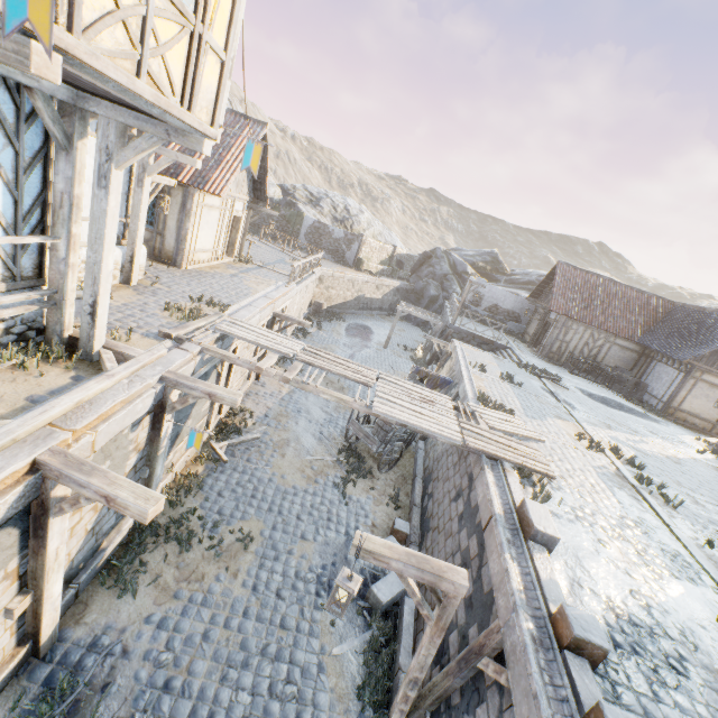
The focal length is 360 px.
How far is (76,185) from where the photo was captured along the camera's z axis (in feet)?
17.6

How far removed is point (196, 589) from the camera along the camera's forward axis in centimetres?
656

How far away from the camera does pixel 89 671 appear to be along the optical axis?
5.06m

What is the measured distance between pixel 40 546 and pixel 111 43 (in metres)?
5.47

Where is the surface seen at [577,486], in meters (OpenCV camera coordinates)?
(4.91, 2.86, 8.07)

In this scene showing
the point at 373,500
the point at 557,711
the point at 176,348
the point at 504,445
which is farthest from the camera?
the point at 373,500

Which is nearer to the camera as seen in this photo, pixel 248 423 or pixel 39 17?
pixel 39 17

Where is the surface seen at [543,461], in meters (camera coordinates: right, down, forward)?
(4.10, 2.28, 7.98)

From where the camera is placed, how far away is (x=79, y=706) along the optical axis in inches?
187

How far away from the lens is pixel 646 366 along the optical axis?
21.2 meters

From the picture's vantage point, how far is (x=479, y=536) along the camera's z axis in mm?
6535

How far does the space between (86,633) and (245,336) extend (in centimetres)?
601

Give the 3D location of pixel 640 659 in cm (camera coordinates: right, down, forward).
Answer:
(342, 366, 438)

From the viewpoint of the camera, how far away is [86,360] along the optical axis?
615 centimetres

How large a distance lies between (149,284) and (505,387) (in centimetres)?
1262

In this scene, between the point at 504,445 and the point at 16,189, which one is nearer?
the point at 16,189

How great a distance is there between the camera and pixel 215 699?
5.27 m

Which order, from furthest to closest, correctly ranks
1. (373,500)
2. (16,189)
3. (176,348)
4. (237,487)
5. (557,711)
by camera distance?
1. (373,500)
2. (237,487)
3. (176,348)
4. (16,189)
5. (557,711)

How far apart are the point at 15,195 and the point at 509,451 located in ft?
31.6

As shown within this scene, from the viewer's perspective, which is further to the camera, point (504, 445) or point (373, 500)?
point (373, 500)

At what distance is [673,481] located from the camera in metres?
10.4

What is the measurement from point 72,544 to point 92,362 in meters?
2.83

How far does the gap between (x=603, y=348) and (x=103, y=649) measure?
25895mm
